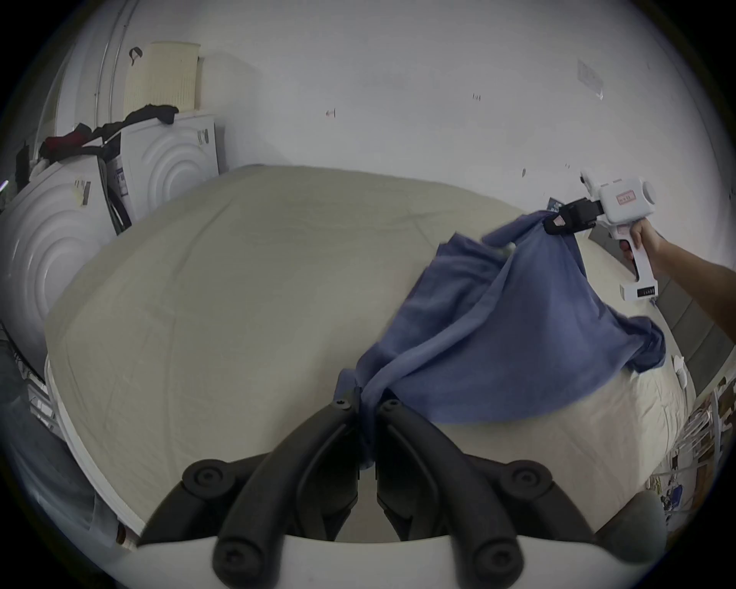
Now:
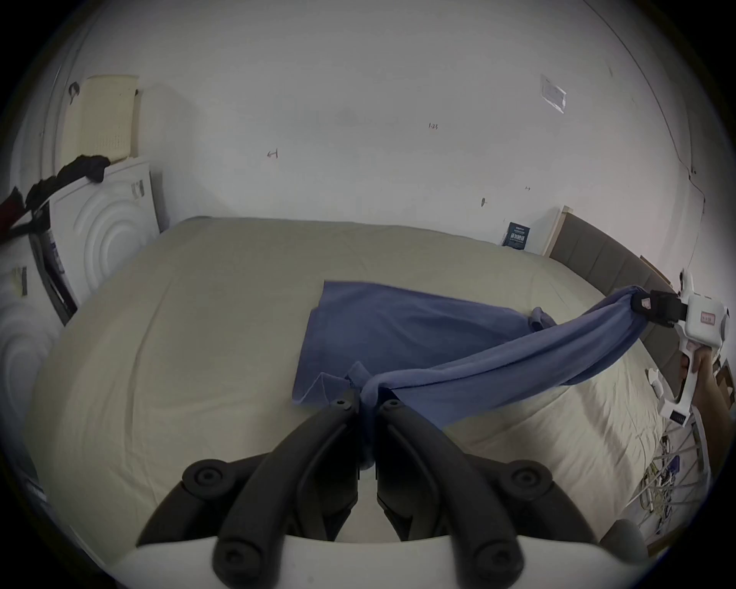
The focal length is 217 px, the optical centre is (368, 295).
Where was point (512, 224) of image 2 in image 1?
[551, 200]
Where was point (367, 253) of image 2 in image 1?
[411, 191]
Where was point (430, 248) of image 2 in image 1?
[469, 199]
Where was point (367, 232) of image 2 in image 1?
[412, 181]
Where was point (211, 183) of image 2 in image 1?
[271, 136]
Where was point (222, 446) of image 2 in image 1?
[266, 275]
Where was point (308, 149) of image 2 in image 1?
[362, 110]
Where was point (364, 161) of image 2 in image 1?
[412, 124]
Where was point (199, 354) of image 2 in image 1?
[260, 227]
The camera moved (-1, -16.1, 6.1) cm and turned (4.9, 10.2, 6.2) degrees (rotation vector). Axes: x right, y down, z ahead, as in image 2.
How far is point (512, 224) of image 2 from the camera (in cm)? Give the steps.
Match in image 1: (551, 200)
Lens distortion: too large to triangulate
Depth by eye ≈ 99.1 cm
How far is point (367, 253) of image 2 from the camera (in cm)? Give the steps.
Match in image 1: (411, 191)
Lens distortion: too large to triangulate
Depth by eye ≈ 60.4 cm
